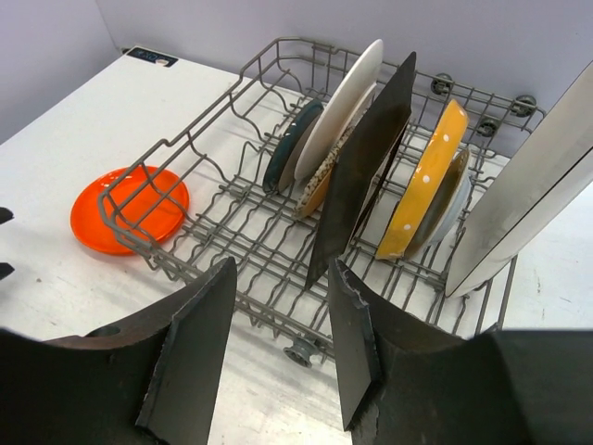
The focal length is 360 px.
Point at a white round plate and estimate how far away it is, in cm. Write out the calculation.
Pixel: (361, 78)
Endpoints: (294, 177), (383, 46)
Size in the image = sqrt((383 - 294)^2 + (177 - 46)^2) = 158 px
Real size: about 18.2 cm
Distance from the camera = focal length * real size / size in the image = 360 * 18.2 / 158 = 41.5 cm
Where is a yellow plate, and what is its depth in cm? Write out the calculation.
Pixel: (441, 147)
Endpoints: (387, 258), (461, 107)
Size in the image = sqrt((461 - 387)^2 + (258 - 107)^2) = 168 px
Real size: about 16.7 cm
Distance from the camera = focal length * real size / size in the image = 360 * 16.7 / 168 = 35.8 cm
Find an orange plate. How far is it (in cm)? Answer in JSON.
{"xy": [163, 222], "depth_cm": 48.8}
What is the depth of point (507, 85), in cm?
52.5
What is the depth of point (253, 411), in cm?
36.7
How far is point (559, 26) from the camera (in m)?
0.45
